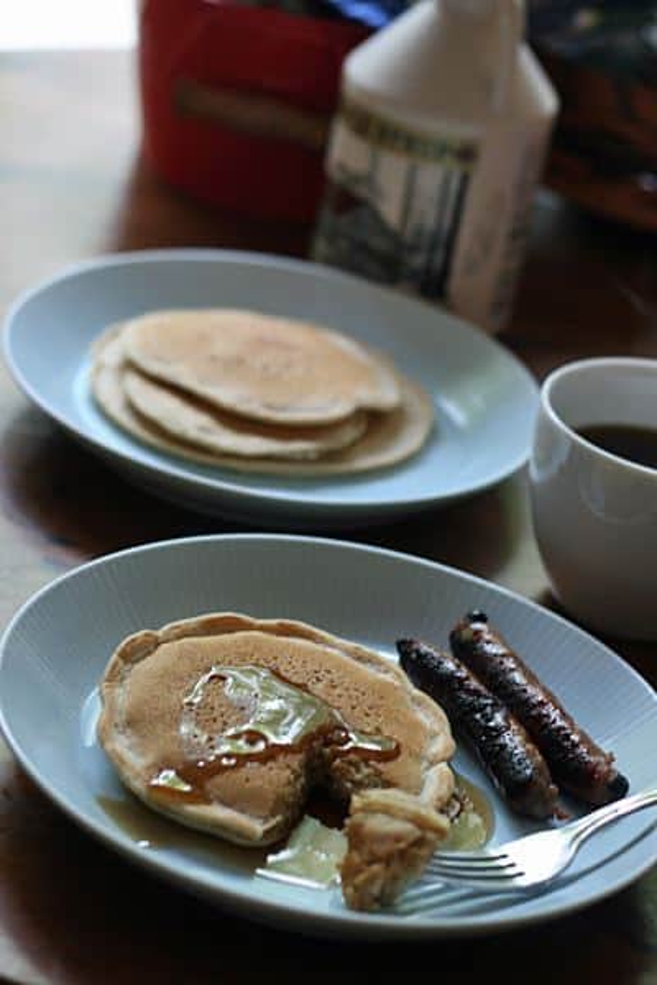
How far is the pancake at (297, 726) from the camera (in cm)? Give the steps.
Opposite edges: (98, 735), (452, 735)
True size ≈ 11.8 cm
Apparent size = 452 - 98 = 354 px
Focal length ≈ 2240 px
Distance = focal length · true size / apparent size = 2240 · 11.8 / 354 = 74.7 cm
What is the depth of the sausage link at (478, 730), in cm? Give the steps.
Opposite edges: (412, 639), (552, 820)
True size ≈ 7.9 cm
Apparent size = √((552 - 412)² + (820 - 639)²) = 229 px
Distance = focal length · true size / apparent size = 2240 · 7.9 / 229 = 77.3 cm
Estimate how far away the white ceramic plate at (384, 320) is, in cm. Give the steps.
Opposite edges: (3, 350), (532, 430)
True size ≈ 23.8 cm
Apparent size = √((532 - 3)² + (430 - 350)²) = 535 px
Distance = focal length · true size / apparent size = 2240 · 23.8 / 535 = 99.6 cm
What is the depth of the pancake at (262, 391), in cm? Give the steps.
Opposite edges: (91, 370), (432, 417)
True size ≈ 14.6 cm
Apparent size = √((432 - 91)² + (417 - 370)²) = 344 px
Distance = focal length · true size / apparent size = 2240 · 14.6 / 344 = 95.1 cm
